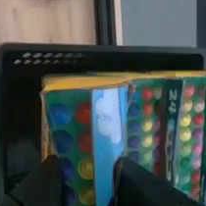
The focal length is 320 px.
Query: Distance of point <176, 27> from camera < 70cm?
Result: no
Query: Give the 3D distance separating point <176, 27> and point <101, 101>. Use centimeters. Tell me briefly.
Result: Around 152cm, point to point.
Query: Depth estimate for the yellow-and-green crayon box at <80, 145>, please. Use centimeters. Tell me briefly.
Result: Its depth is about 9cm.
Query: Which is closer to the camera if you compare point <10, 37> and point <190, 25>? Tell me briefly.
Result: I'd say point <10, 37>.
